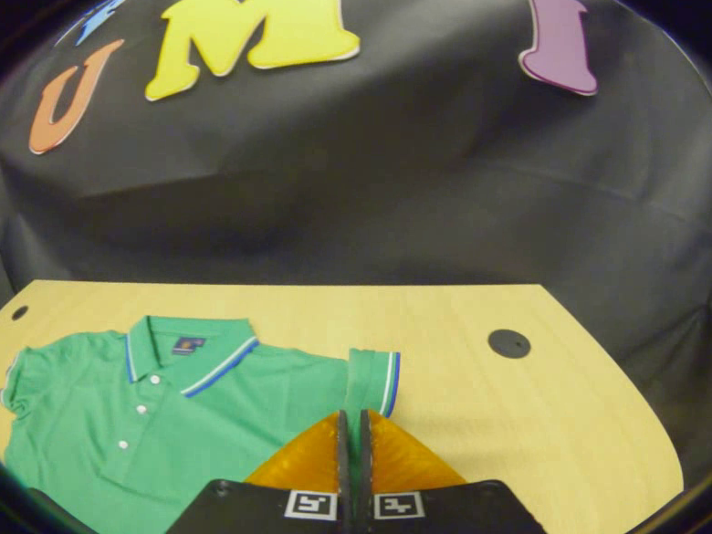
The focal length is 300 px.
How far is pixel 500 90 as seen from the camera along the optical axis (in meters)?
0.279

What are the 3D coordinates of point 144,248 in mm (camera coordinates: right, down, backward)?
(-384, -46, -429)

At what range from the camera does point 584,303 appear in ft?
1.326

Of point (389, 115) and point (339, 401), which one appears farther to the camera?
point (389, 115)

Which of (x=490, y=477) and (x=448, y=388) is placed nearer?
(x=490, y=477)

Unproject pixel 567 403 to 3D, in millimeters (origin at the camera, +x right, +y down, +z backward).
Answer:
(214, 151, -205)

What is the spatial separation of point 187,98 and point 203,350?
39.4 centimetres

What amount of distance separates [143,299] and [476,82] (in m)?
0.595

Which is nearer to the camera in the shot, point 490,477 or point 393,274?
point 490,477

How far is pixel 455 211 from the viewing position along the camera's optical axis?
39.1cm

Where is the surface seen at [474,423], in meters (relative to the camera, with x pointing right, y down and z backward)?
(0.102, 0.151, -0.202)

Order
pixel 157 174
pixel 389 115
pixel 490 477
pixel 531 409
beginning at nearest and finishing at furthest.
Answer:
pixel 490 477 < pixel 531 409 < pixel 389 115 < pixel 157 174

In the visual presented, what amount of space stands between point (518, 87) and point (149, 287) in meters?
0.665

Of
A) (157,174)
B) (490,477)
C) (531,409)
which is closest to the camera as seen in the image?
(490,477)

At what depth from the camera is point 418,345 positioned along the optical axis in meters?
0.306

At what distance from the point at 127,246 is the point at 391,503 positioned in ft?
1.924

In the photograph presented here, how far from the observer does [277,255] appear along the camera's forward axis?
44.8 cm

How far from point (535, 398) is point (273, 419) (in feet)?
0.806

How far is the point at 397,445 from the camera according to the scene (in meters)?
0.099

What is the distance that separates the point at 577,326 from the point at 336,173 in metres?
0.419

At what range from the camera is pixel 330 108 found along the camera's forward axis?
1.035 ft

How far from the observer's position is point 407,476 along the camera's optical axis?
0.074 m

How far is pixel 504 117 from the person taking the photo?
0.302 meters
